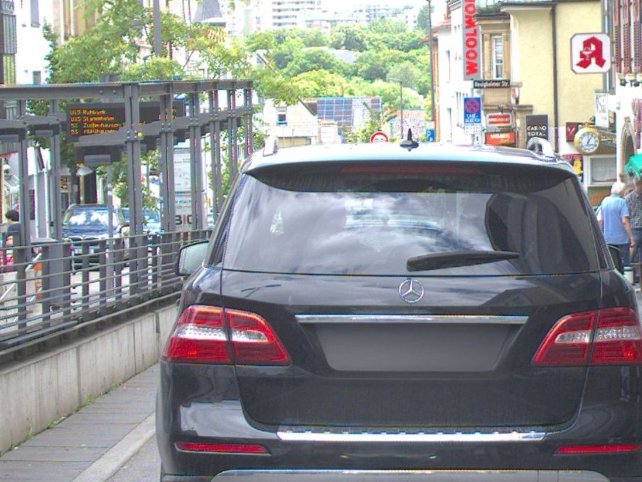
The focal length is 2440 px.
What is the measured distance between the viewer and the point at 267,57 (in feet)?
130

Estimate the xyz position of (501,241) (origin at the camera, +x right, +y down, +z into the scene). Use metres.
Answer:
(0.71, 0.00, 9.54)

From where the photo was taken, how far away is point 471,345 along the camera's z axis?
8.66 metres

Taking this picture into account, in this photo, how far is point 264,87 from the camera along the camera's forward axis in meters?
36.9

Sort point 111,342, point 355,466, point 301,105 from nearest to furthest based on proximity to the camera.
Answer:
point 355,466 → point 111,342 → point 301,105

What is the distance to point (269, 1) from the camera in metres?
42.1

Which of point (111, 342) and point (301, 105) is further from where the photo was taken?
point (301, 105)

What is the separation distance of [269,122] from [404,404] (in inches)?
1139

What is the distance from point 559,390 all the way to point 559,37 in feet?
219

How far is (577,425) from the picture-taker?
8636 millimetres

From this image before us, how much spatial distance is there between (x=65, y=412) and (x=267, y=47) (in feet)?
89.9

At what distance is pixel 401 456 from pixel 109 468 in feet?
17.8

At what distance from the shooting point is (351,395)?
8.59 m

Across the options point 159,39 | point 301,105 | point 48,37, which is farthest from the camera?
point 48,37

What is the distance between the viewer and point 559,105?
74.8m

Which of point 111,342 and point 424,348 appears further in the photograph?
point 111,342

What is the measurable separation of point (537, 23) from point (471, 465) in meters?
69.0

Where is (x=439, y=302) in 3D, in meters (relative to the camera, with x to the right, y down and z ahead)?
(0.42, 0.22, 8.64)

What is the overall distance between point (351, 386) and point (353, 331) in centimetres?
19

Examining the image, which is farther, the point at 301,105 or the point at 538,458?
the point at 301,105

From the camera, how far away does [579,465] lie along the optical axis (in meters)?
8.20

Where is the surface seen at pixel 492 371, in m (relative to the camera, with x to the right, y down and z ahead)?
(0.61, 0.46, 8.71)

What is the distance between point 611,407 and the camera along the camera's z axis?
861 cm
